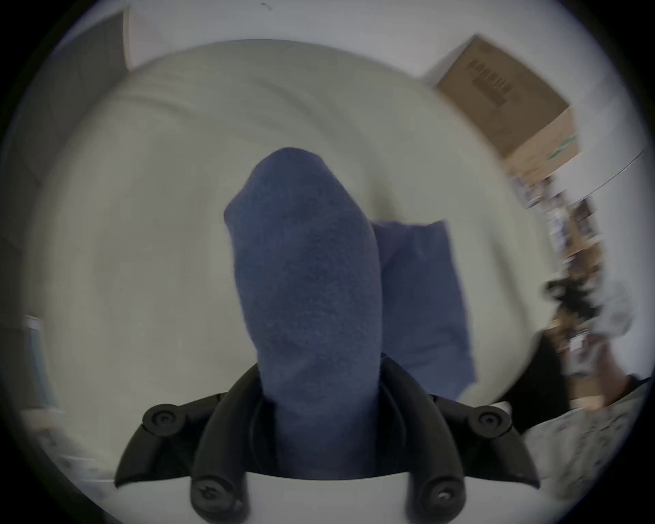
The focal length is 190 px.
> nearer the camera? the spot at (235,294) or the spot at (434,176)
The spot at (235,294) sits closer.
